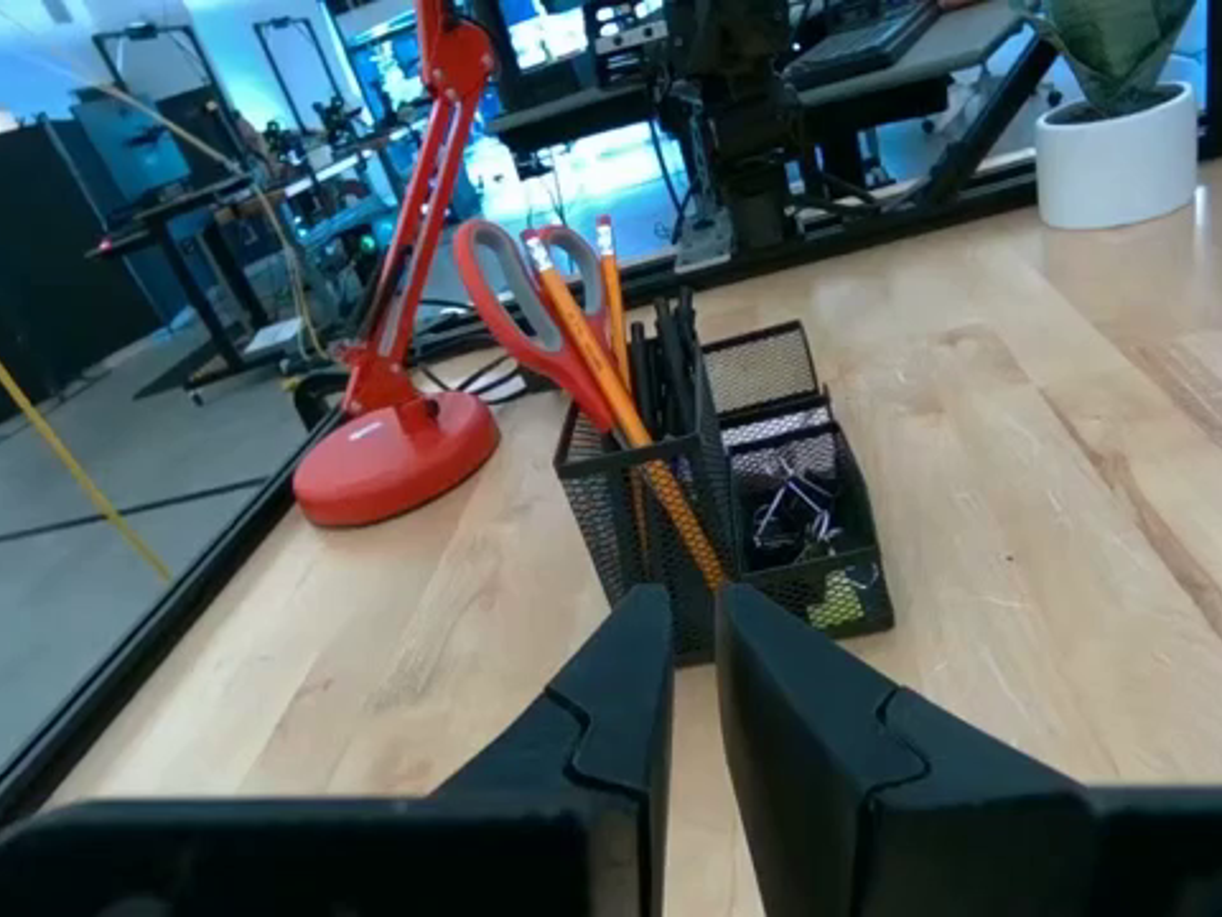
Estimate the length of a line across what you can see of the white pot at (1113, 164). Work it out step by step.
True size ~ 7.1 cm
Opposite edges: (1111, 121), (1131, 223)
Size in the image = sqrt((1131 - 1111)**2 + (223 - 121)**2) = 104 px
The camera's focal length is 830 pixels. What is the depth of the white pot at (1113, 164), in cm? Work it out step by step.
Distance from the camera = focal length * true size / size in the image = 830 * 7.1 / 104 = 56.7 cm
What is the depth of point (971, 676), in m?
0.28
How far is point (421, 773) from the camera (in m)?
0.33
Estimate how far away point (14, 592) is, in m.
2.80
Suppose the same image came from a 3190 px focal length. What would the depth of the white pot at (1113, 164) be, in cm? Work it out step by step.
Distance from the camera = focal length * true size / size in the image = 3190 * 7.1 / 104 = 217.8 cm
